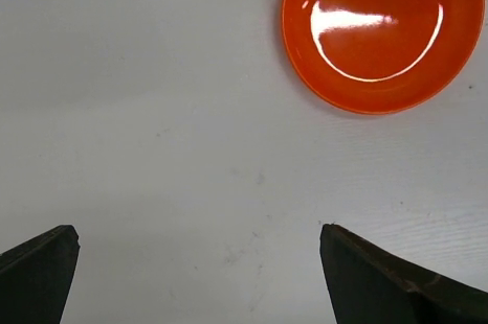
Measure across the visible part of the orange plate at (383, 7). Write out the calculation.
Actual span ≈ 15.0 cm
Edges: (282, 22), (482, 22)
Span in pixels = 482 − 282 = 200 px
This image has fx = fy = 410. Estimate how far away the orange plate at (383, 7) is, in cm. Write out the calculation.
Depth = focal length × actual span ÷ span in pixels = 410 × 15.0 ÷ 200 = 30.8 cm
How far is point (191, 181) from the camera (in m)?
0.360
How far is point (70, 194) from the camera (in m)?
0.371
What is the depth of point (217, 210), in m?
0.363
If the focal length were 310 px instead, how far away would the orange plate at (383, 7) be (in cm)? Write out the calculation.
Depth = focal length × actual span ÷ span in pixels = 310 × 15.0 ÷ 200 = 23.2 cm
